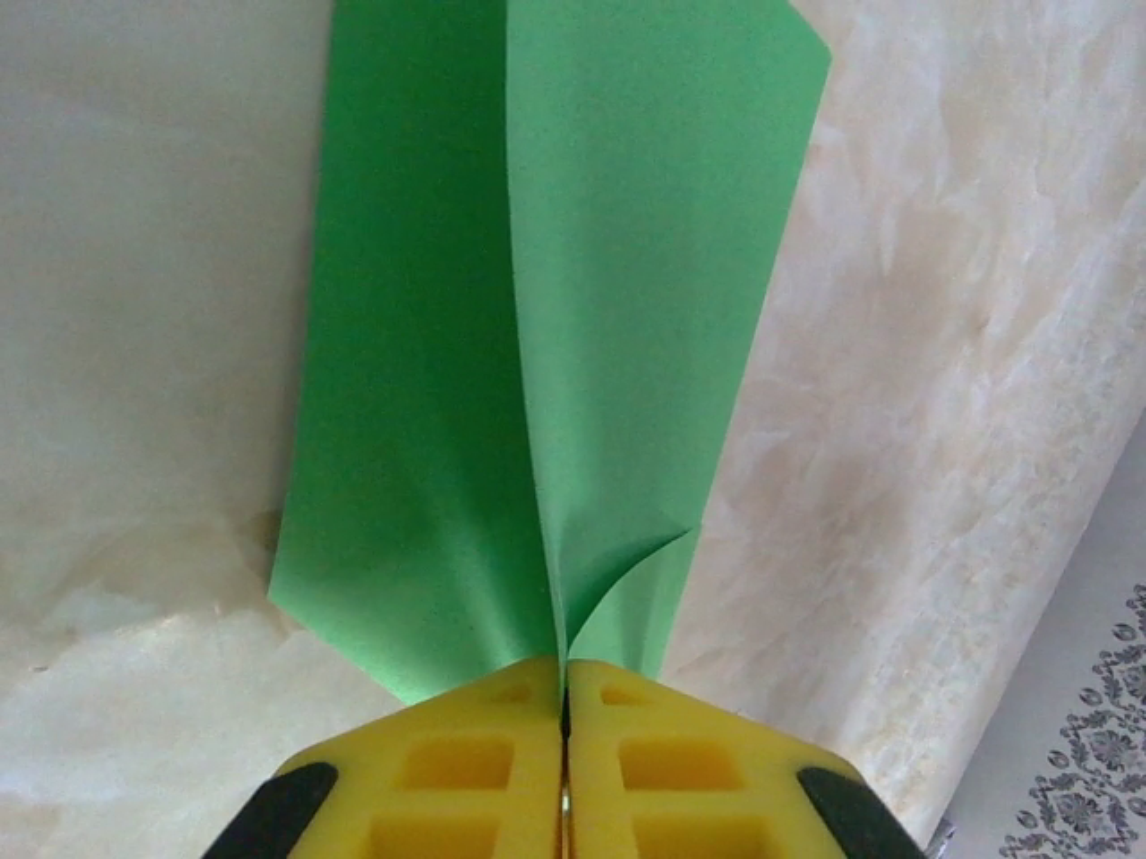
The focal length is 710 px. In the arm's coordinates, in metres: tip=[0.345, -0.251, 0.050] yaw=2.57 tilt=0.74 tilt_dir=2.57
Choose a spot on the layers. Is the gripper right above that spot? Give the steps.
Layers: pixel (591, 323)
Going straight down, the gripper lands at: (455, 597)
Gap right in the picture ≈ 0.029 m
Gap up in the picture ≈ 0.039 m
Picture right, in the arm's axes = (cos(yaw), sin(yaw)) = (cos(2.57), sin(2.57)) = (-0.841, 0.541)
Picture up, in the arm's axes = (-sin(yaw), cos(yaw)) = (-0.541, -0.841)
Move = gap right × picture right + gap up × picture up = 0.029 × (-0.841, 0.541) + 0.039 × (-0.541, -0.841) = (-0.045, -0.017) m
New position = tip + move = (0.345, -0.251) + (-0.045, -0.017) = (0.300, -0.268) m
Distance to move = √((-0.045)² + (-0.017)²) = 0.048 m
Lined up (within 0.02 m)? 0.048 ≥ 0.02, so no
